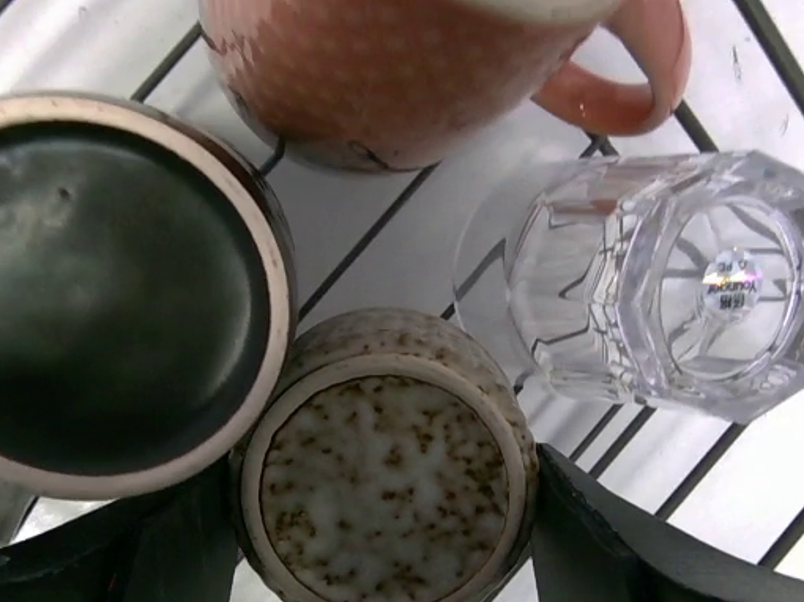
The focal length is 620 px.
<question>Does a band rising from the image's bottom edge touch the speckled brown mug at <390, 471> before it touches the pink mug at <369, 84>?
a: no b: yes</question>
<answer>b</answer>
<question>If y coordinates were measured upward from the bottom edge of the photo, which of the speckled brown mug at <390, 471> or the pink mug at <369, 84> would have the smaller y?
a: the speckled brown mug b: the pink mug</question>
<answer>a</answer>
